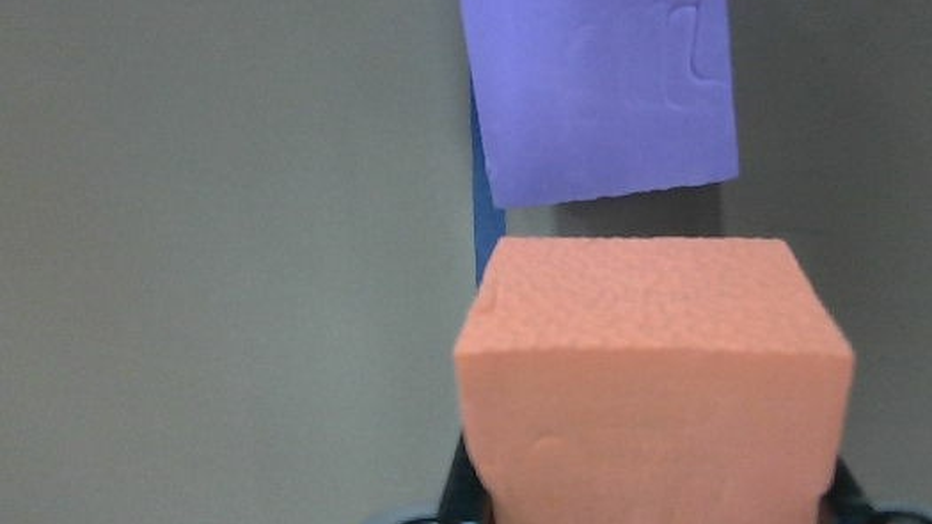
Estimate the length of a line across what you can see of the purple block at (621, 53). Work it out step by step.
Real size ≈ 5.6 cm
Edge pixels: (472, 75), (729, 38)
Apparent size = √((729 - 472)² + (75 - 38)²) = 260 px
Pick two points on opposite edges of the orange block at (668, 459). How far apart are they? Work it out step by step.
Real size ≈ 5.3 cm
Edge pixels: (470, 458), (832, 461)
Apparent size = √((832 - 470)² + (461 - 458)²) = 362 px
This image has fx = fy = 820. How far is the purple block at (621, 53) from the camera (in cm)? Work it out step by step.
Distance = focal length × real size / apparent size = 820 × 5.6 / 260 = 17.7 cm
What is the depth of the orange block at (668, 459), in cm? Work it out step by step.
Distance = focal length × real size / apparent size = 820 × 5.3 / 362 = 12.0 cm
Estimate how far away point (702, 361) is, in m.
0.12
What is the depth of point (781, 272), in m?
0.14
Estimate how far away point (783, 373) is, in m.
0.12
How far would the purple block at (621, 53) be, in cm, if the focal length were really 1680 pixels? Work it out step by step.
Distance = focal length × real size / apparent size = 1680 × 5.6 / 260 = 36.2 cm
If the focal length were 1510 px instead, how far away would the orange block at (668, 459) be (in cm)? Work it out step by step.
Distance = focal length × real size / apparent size = 1510 × 5.3 / 362 = 22.1 cm
